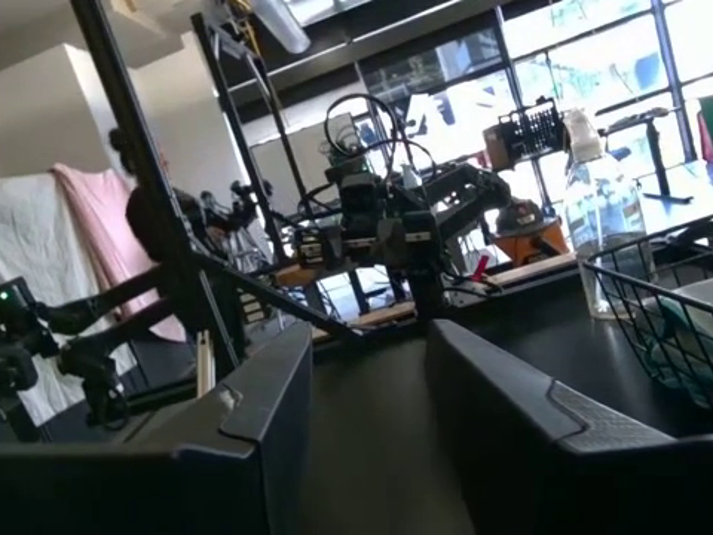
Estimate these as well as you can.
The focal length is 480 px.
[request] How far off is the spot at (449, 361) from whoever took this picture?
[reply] around 0.094 m
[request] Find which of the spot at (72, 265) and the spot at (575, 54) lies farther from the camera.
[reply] the spot at (575, 54)
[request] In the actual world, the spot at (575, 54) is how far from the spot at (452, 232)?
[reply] around 4.806 m
